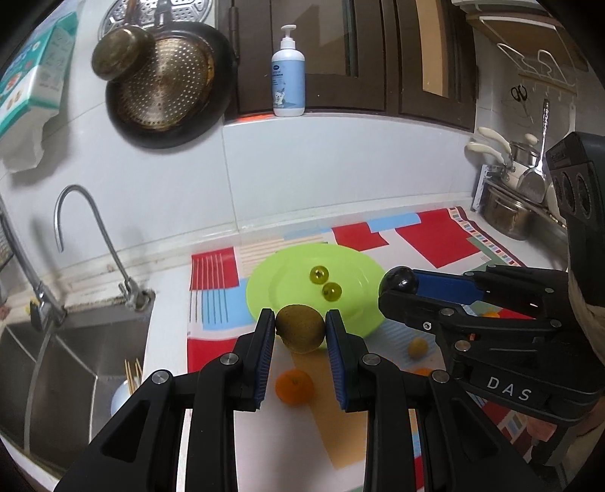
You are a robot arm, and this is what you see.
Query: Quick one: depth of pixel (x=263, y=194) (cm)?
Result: approx. 41.8 cm
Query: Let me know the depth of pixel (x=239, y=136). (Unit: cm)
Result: approx. 34.3 cm
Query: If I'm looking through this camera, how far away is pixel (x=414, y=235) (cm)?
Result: approx. 47.7 cm
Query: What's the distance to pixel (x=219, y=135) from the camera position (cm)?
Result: approx. 33.2 cm
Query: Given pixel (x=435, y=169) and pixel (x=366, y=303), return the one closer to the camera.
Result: pixel (x=366, y=303)
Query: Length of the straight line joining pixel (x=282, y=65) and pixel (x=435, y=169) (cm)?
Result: approx. 44.2 cm
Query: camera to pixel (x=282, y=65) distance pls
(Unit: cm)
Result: approx. 29.2 cm
